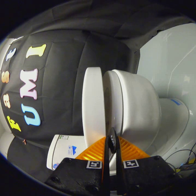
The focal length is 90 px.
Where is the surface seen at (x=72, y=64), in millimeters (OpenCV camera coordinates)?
(-221, -323, 687)

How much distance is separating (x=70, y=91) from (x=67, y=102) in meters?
0.120

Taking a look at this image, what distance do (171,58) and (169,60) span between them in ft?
0.063

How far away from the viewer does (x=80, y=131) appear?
881 mm

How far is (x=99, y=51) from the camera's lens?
66.1 centimetres

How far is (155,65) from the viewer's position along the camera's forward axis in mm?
369

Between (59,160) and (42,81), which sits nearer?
(59,160)

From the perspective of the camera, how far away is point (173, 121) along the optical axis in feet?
0.516

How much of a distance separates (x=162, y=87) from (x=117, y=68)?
0.470 m

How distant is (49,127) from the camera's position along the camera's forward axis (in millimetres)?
872

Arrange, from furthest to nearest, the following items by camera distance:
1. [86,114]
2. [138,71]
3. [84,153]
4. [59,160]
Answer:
[138,71] > [59,160] > [86,114] > [84,153]

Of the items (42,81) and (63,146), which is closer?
(63,146)

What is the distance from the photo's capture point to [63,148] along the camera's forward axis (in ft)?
1.174

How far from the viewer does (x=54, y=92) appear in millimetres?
756

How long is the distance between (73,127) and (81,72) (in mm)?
628

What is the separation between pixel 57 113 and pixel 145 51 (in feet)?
3.156

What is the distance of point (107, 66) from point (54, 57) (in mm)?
486

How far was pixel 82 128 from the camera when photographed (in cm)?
87.1

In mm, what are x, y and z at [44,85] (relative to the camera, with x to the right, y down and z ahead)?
(-515, -141, 736)

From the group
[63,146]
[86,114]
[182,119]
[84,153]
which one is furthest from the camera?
[63,146]

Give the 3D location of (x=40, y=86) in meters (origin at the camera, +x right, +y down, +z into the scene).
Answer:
(-0.567, -0.127, 0.740)

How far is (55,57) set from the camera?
663 millimetres

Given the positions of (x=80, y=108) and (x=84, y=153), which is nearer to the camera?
(x=84, y=153)
